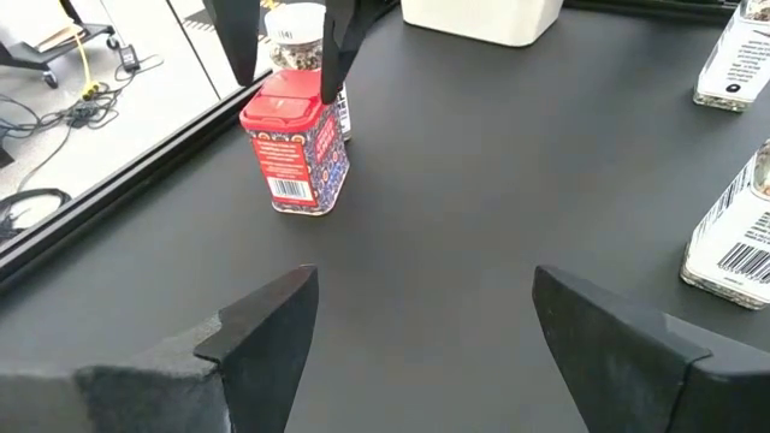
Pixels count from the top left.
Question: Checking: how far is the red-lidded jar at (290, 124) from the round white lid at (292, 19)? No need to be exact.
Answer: about 10 centimeters

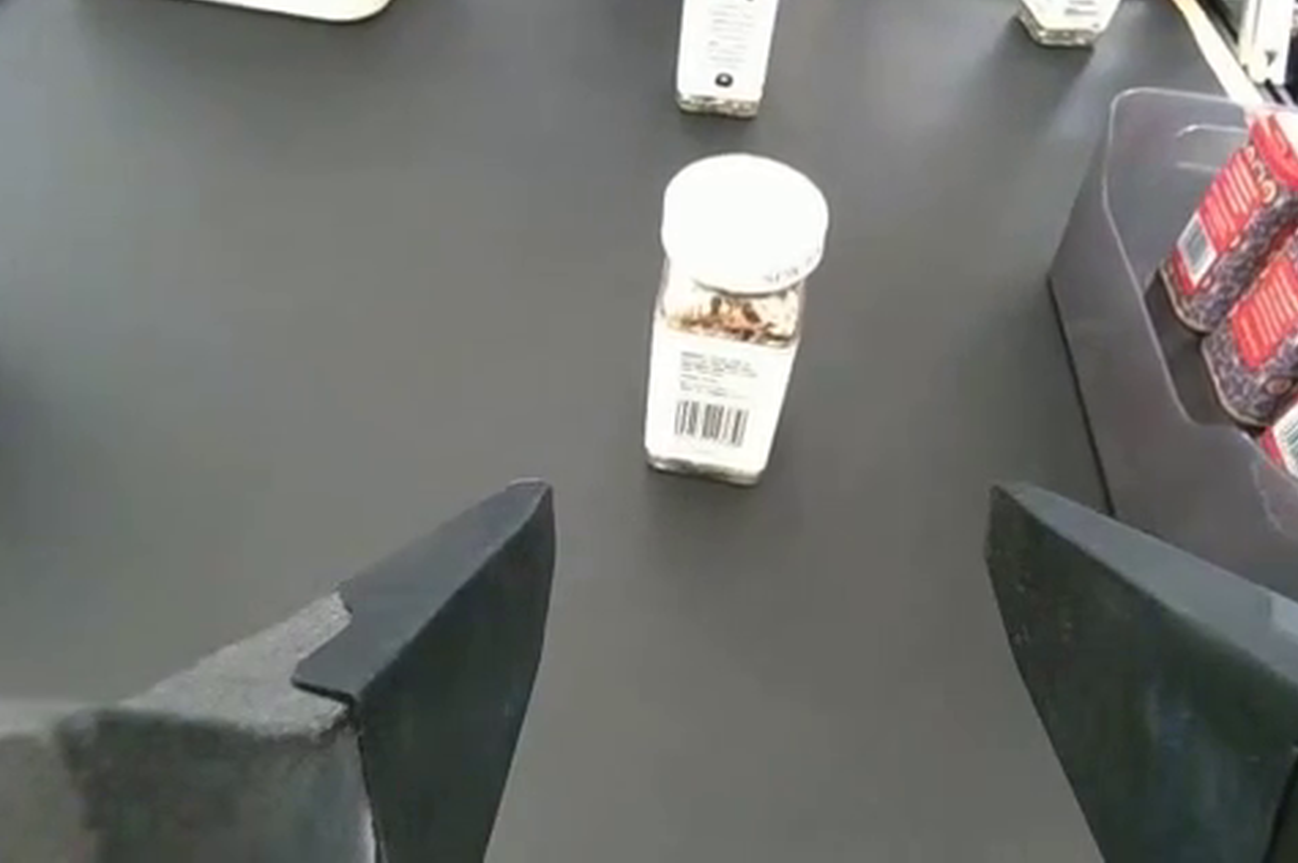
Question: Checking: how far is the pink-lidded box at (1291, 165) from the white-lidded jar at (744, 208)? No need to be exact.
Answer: about 22 centimeters

